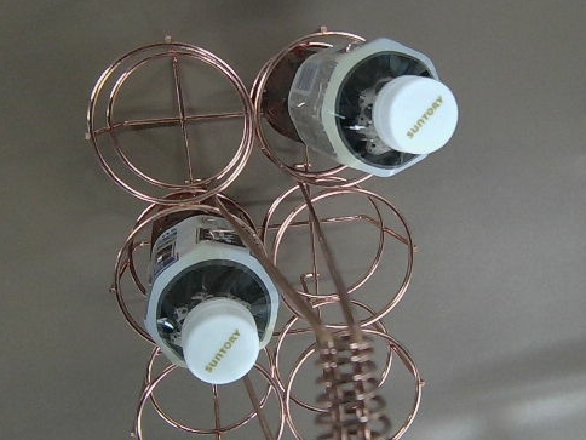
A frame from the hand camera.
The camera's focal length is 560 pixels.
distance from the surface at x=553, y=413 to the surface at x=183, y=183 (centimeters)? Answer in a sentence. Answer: As the crow flies, the surface at x=553, y=413 to the surface at x=183, y=183 is 45.4cm.
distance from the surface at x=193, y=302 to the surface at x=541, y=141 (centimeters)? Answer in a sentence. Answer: As the crow flies, the surface at x=193, y=302 to the surface at x=541, y=141 is 33.2cm.
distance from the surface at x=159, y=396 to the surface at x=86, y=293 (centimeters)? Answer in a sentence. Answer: As the crow flies, the surface at x=159, y=396 to the surface at x=86, y=293 is 11.8cm.
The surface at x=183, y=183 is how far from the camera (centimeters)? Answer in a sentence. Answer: The distance from the camera to the surface at x=183, y=183 is 42.9cm.
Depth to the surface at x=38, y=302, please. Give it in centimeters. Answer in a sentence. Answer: The surface at x=38, y=302 lies at roughly 45.3cm from the camera.
